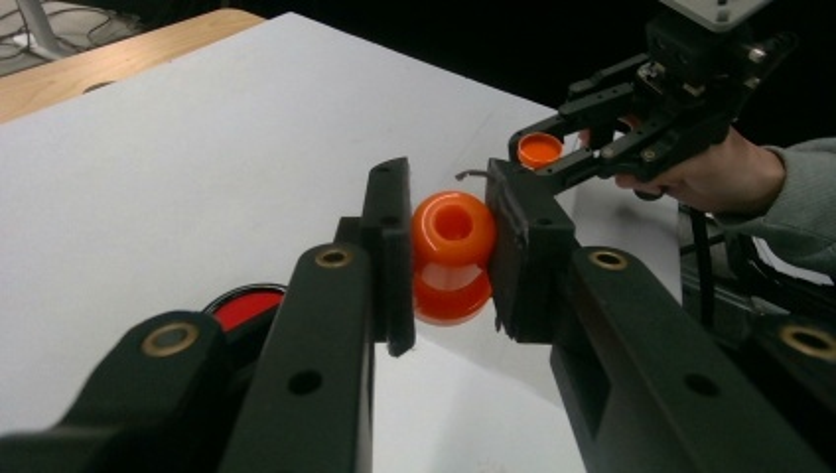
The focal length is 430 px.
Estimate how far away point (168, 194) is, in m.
0.291
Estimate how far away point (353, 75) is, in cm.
45.6
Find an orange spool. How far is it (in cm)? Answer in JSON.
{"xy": [454, 231], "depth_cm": 10.1}
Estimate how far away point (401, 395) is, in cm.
22.4
